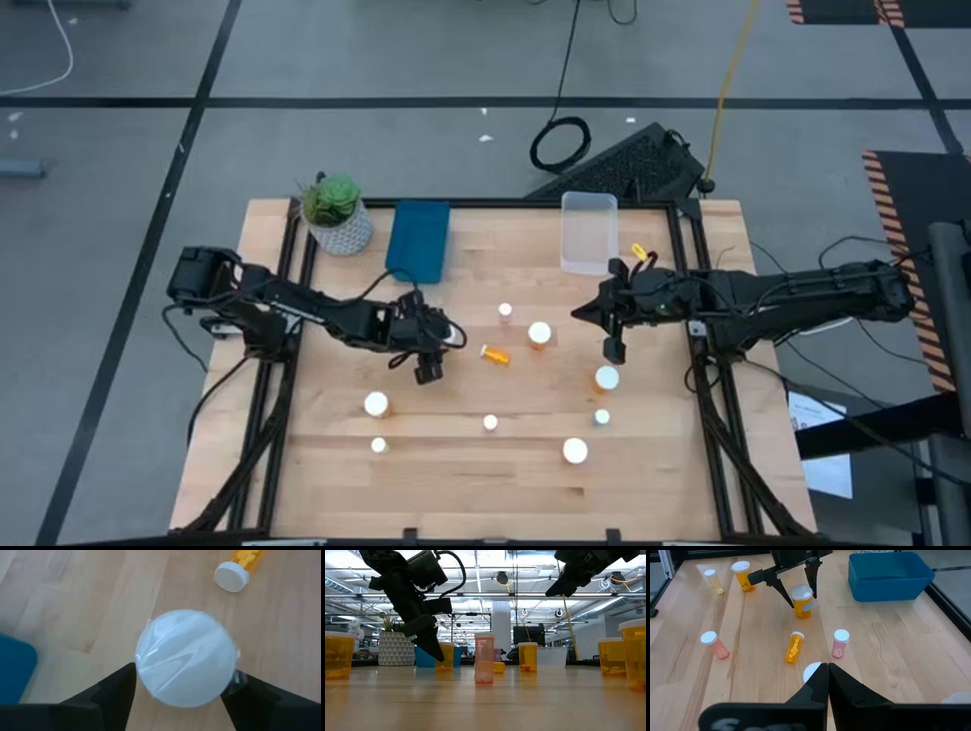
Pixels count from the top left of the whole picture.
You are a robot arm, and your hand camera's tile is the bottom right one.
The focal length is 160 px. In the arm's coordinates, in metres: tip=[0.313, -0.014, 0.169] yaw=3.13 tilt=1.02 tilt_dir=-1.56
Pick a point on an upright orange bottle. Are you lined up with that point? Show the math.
Upright orange bottle: at (802, 602)
Where the gripper would land if lowered vertically: (822, 724)
Offset right in the picture ≈ -0.032 m
Offset up in the picture ≈ 0.221 m
Picture right, in the arm's axes = (cos(yaw), sin(yaw)) = (cos(3.13), sin(3.13)) = (-1.000, 0.012)
Picture up, in the arm's axes = (-sin(yaw), cos(yaw)) = (-0.012, -1.000)
Move = offset right × picture right + offset up × picture up = -0.032 × (-1.000, 0.012) + 0.221 × (-0.012, -1.000) = (0.029, -0.221) m
Target = tip + move = (0.313, -0.014) + (0.029, -0.221) = (0.342, -0.235) m
Distance to move = √(0.029² + (-0.221)²) = 0.223 m
Lined up (within 0.02 m)? 0.223 ≥ 0.02, so no
